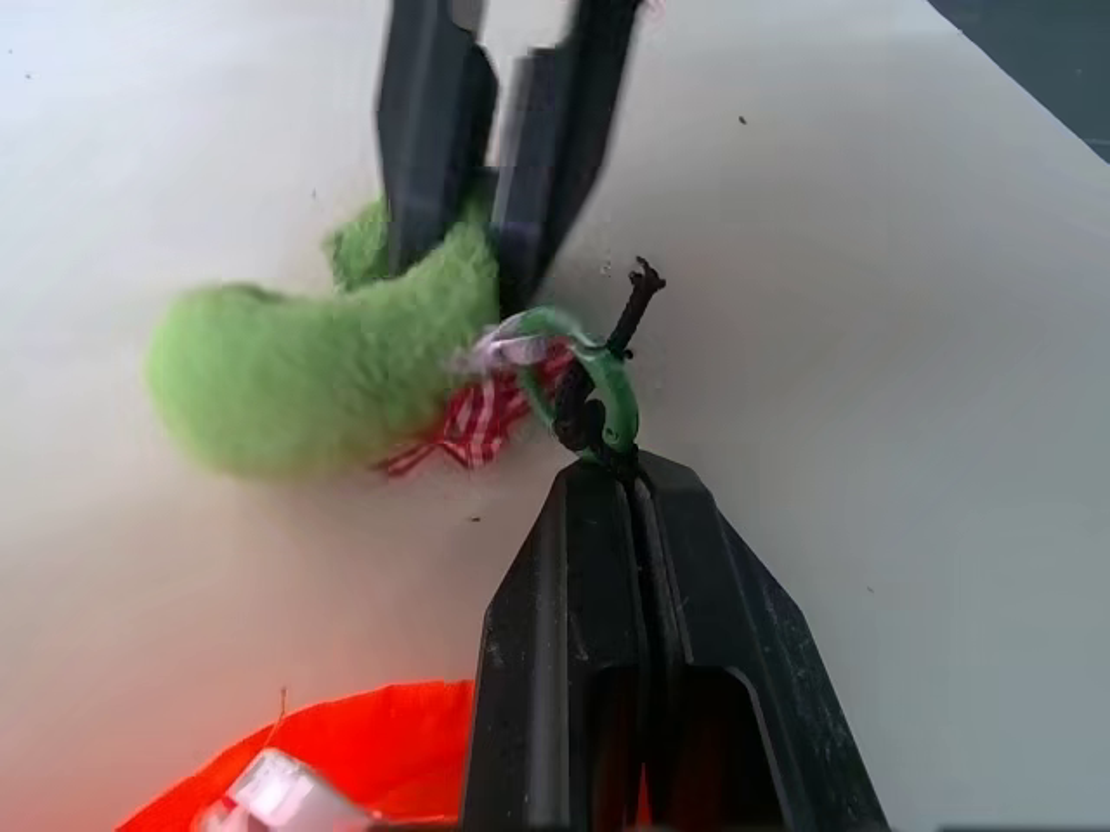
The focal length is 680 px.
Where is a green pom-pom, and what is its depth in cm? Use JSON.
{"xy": [271, 385], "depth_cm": 8.7}
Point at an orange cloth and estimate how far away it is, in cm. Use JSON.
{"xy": [387, 746], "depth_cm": 8.4}
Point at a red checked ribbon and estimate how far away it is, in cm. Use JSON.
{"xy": [483, 411], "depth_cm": 10.6}
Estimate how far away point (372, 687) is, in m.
0.09
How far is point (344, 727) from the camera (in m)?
0.09
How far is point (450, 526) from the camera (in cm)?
10.7
